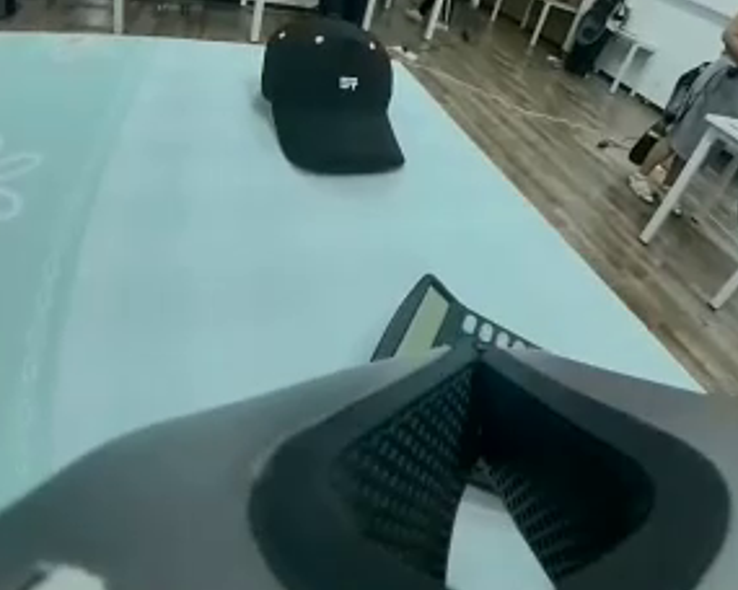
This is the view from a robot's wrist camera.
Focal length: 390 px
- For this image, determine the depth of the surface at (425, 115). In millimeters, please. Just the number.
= 563
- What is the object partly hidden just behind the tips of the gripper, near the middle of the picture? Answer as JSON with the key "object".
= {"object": "calculator"}
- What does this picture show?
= A gripper reaches over a calculator on a pale blue-green tabletop, with a black baseball cap further back and a room with a wooden floor beyond.
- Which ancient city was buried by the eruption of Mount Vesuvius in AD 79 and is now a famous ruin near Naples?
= Pompeii
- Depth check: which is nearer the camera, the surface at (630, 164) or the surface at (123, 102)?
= surface at (123, 102)
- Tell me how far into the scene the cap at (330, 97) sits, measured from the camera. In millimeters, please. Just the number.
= 434
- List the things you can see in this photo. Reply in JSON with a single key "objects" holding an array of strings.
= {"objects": ["black baseball cap", "calculator", "gripper jaws", "light blue-green tabletop", "wooden floor", "white table legs", "cable on the floor", "person"]}
